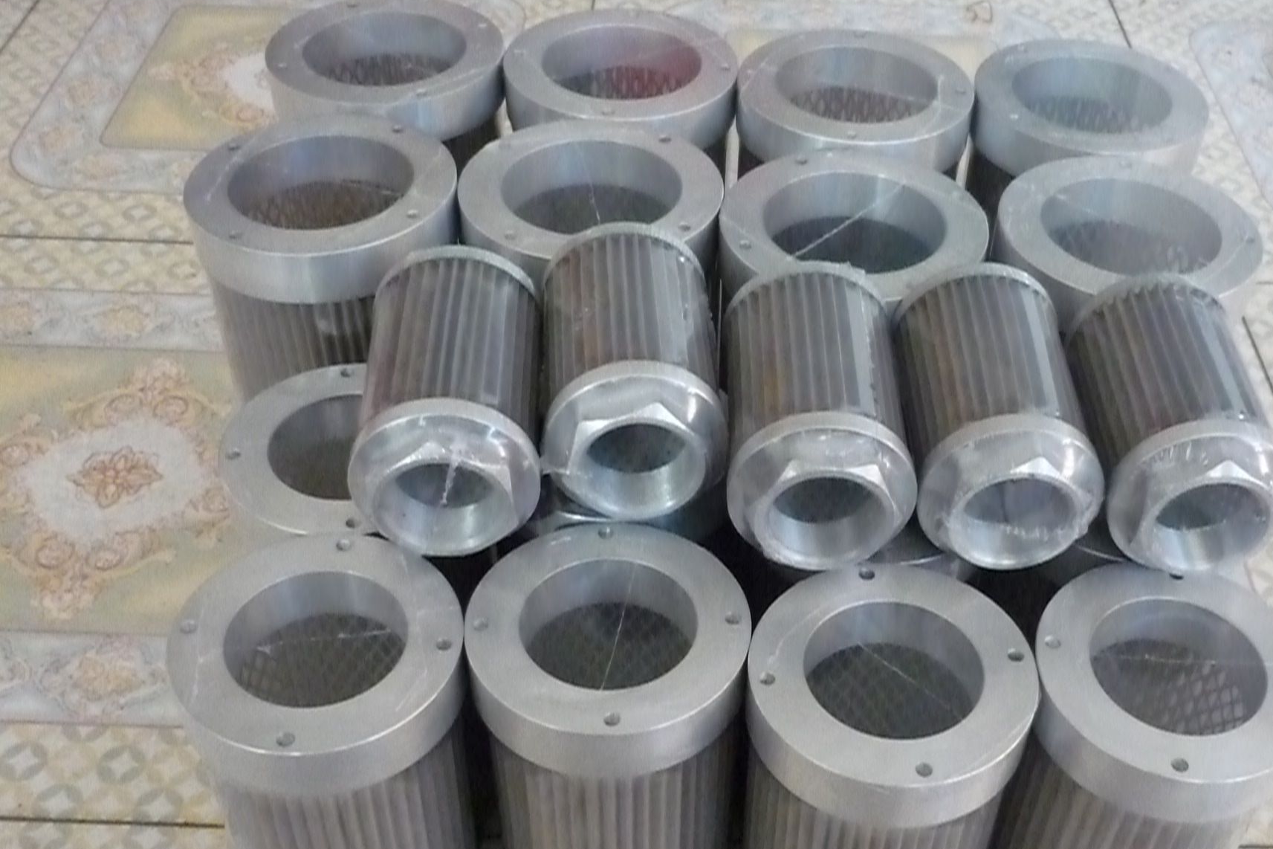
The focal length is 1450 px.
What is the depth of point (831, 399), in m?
0.539
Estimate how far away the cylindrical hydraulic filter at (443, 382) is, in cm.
56.5
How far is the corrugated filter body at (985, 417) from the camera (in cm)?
57.6
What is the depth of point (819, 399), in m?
0.539
